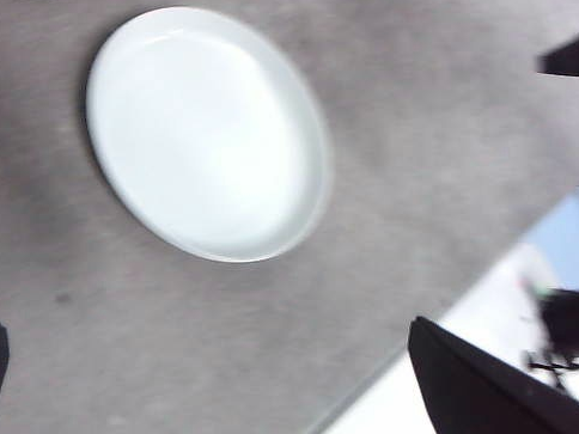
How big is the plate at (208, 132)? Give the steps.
True span ~ 18.9 cm
Edges: (134, 19), (284, 250)
Span in the image = sqrt((284 - 134)**2 + (250 - 19)**2) = 275 px
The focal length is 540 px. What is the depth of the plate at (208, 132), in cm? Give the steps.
Depth = focal length * true span / span in the image = 540 * 18.9 / 275 = 37.1 cm
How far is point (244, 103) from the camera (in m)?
0.414
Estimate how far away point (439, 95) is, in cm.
54.8
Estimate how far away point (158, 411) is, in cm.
32.0
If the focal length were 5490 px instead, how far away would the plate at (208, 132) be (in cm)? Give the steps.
Depth = focal length * true span / span in the image = 5490 * 18.9 / 275 = 377.3 cm
